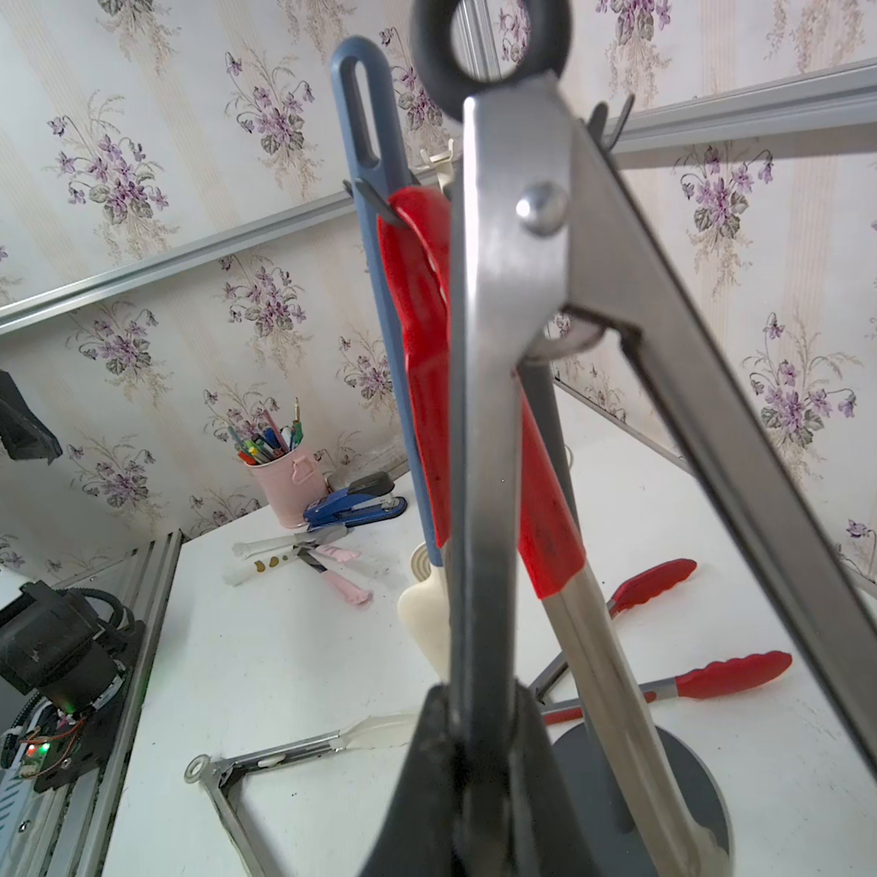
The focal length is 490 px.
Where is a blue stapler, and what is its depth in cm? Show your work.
Location: (350, 506)
Endpoints: (306, 519), (390, 493)
Size in the image = sqrt((390 - 306)**2 + (519 - 493)**2) = 88 px
True size ~ 12.9 cm
Distance from the camera = focal length * true size / size in the image = 490 * 12.9 / 88 = 71.8 cm
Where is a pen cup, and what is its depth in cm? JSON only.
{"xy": [291, 479], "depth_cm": 73.7}
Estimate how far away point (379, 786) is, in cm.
42.4
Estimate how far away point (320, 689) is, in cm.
51.9
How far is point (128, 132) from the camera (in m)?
0.661
